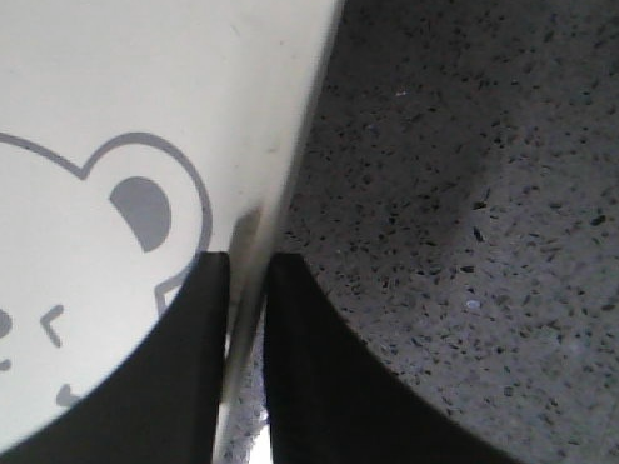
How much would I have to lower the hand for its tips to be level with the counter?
3.6 inches.
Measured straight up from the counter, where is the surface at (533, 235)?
0.0 inches.
